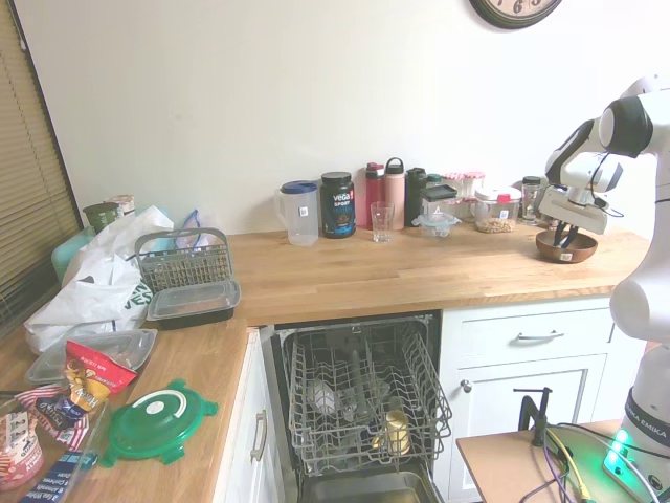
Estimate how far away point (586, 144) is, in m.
0.954
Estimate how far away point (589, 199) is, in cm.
118.1
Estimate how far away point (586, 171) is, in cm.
108.1
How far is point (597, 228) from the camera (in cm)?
120.4
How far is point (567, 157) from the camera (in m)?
1.035
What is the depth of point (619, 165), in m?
1.070
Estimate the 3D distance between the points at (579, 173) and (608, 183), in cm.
7.4
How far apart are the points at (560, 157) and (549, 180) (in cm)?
9.4
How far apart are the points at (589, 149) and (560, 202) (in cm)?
32.8
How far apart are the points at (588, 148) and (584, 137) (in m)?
0.027
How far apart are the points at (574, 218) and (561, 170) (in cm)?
22.1
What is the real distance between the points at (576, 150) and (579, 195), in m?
0.247
